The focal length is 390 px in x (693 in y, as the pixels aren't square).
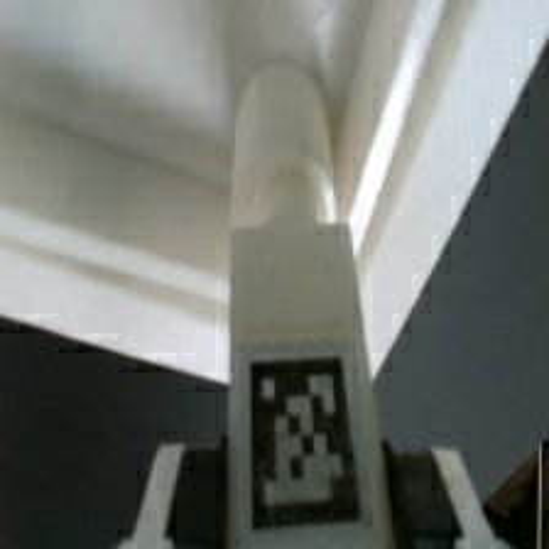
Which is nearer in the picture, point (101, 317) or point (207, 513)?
point (207, 513)

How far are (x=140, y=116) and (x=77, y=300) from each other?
43mm

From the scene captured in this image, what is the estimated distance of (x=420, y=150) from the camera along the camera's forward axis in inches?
4.42

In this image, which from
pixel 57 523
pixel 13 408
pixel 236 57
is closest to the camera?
pixel 236 57

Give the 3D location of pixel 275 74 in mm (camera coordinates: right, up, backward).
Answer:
(-1, 36, -128)

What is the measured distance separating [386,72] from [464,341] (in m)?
0.12

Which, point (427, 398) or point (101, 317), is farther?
point (427, 398)

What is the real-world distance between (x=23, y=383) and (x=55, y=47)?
13.0 cm

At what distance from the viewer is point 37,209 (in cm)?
12.1

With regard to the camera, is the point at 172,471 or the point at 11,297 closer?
the point at 172,471

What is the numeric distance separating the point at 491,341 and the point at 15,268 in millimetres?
212

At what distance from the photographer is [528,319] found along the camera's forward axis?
0.639 feet

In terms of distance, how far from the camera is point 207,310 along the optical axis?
0.14 meters

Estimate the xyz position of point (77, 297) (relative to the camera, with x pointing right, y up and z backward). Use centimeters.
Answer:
(-7.0, -0.5, -13.6)

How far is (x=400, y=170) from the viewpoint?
116 mm

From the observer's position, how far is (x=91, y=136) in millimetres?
137

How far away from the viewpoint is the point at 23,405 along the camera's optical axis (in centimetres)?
21.8

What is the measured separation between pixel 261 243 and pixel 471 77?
2.46 inches

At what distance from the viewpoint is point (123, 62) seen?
0.13 m

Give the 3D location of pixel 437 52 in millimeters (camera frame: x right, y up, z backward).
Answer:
(41, 31, -100)

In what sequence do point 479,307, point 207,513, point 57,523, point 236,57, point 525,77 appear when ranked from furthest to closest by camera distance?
point 57,523 → point 479,307 → point 236,57 → point 525,77 → point 207,513

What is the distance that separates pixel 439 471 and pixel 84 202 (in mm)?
112

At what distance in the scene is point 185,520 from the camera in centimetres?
7.1
